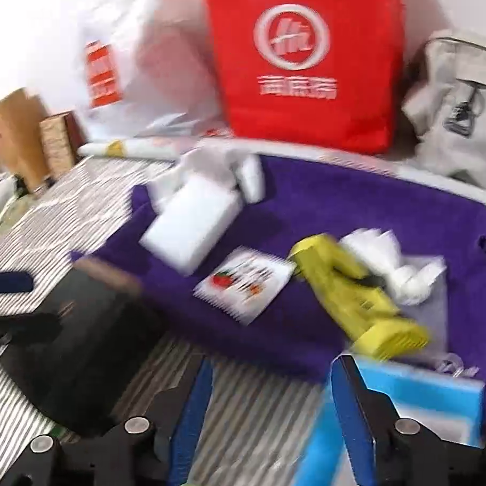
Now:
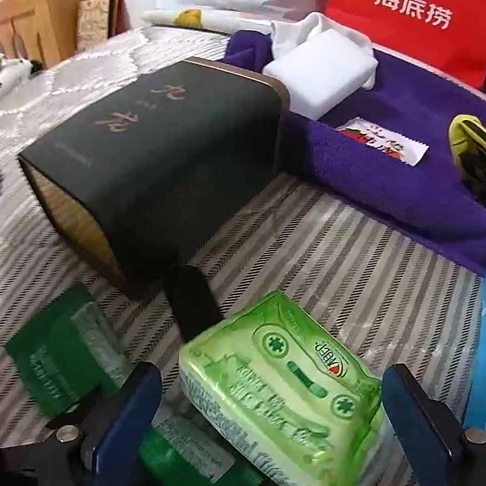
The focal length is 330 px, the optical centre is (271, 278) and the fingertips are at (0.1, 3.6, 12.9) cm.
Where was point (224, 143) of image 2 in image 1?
[96, 351]
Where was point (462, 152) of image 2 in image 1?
[307, 277]
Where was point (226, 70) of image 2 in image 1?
[95, 275]
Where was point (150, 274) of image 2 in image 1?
[85, 426]
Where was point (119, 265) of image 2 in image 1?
[63, 425]
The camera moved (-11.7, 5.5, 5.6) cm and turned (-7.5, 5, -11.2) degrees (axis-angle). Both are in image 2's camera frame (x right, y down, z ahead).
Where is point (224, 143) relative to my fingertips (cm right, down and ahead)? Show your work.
Match in image 1: (96, 351)
Lens distortion: too large to triangulate
Depth ≈ 13.0 cm
Right of the camera ≈ -2.0 cm
Down from the camera ≈ -5.7 cm
From the fingertips = (right, down, depth) − fingertips = (-2.0, -5.7, 13.0) − (0.1, 3.6, 12.9) = (-2.1, -9.3, 0.1) cm
Would the fingertips close on that exact spot? no
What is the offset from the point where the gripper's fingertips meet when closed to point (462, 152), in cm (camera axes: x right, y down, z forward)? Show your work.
Match in image 1: (307, 277)
Lens distortion: too large to triangulate
Depth ≈ 17.8 cm
Right of the camera ≈ 12.5 cm
Down from the camera ≈ -8.3 cm
From the fingertips = (right, down, depth) − fingertips = (12.5, -8.3, 17.8) − (0.1, 3.6, 12.9) = (12.4, -11.9, 4.9) cm
Would the fingertips close on that exact spot? no
